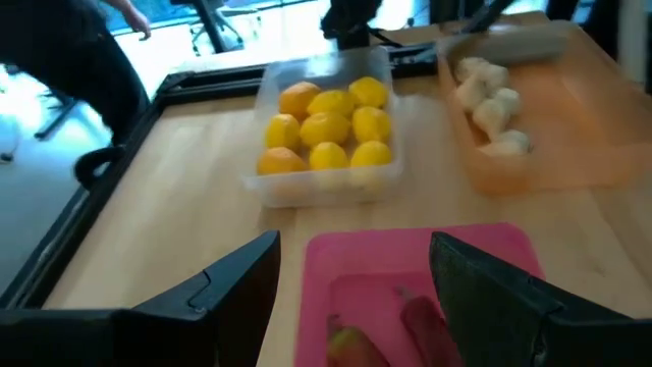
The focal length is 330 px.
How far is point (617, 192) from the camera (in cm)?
34.9
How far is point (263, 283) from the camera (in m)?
0.084
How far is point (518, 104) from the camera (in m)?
0.411
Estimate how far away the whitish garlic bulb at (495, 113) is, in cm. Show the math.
Physical span ≈ 3.8 cm
Opposite edges: (481, 128), (504, 105)
Apparent span = sqrt((504 - 481)^2 + (128 - 105)^2) = 33 px
Distance = focal length * physical span / apparent span = 330 * 3.8 / 33 = 38.0 cm
